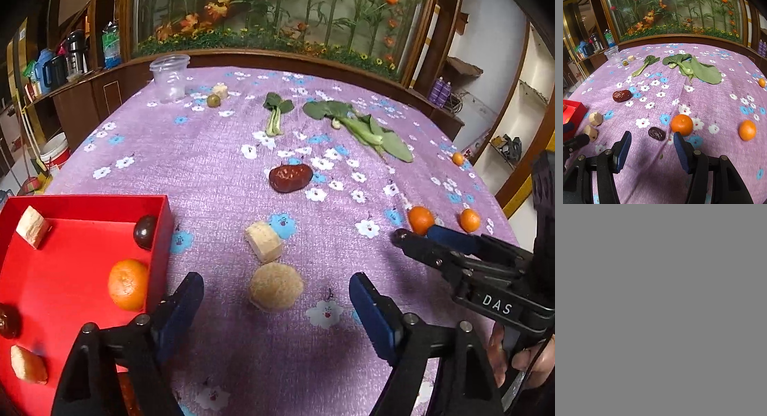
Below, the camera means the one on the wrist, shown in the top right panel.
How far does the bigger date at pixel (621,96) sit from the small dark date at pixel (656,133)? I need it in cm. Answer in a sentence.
As the crow flies, the small dark date at pixel (656,133) to the bigger date at pixel (621,96) is 12.3 cm.

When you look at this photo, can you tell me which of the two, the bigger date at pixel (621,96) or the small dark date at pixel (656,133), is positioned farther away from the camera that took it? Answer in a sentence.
Ranking the bigger date at pixel (621,96) and the small dark date at pixel (656,133) by depth, the farther comes out as the bigger date.

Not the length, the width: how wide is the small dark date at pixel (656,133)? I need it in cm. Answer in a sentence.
Side to side, the width of the small dark date at pixel (656,133) is about 1.8 cm.

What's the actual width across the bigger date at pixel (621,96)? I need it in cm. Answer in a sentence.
Width-wise, the bigger date at pixel (621,96) comes in at 2.7 cm.

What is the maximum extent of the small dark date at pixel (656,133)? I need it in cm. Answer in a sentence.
The longest side of the small dark date at pixel (656,133) is approximately 2.8 cm.

